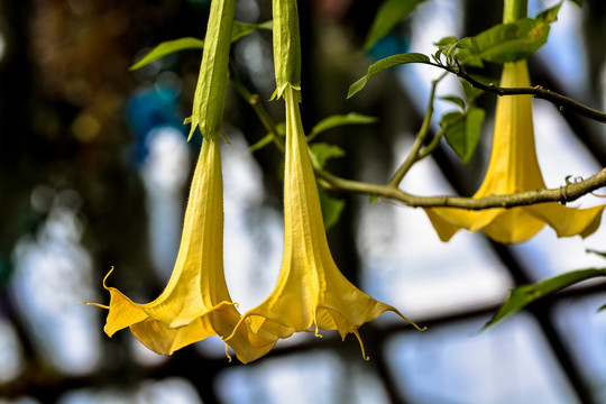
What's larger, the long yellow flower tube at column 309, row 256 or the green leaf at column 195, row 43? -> the long yellow flower tube
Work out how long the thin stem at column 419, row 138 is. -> 99 millimetres
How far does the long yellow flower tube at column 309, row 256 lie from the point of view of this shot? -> 678 millimetres
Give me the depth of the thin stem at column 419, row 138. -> 873 millimetres
